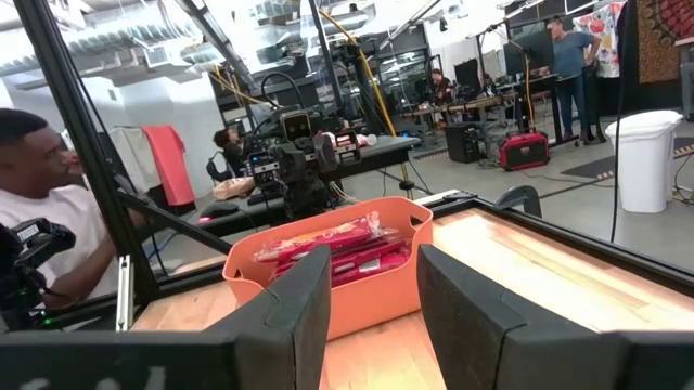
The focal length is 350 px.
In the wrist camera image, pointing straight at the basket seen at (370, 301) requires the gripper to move down.
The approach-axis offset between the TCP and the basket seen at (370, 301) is 26.0 cm.
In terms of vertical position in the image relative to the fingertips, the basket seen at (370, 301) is further down.
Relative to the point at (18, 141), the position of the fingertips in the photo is lower.
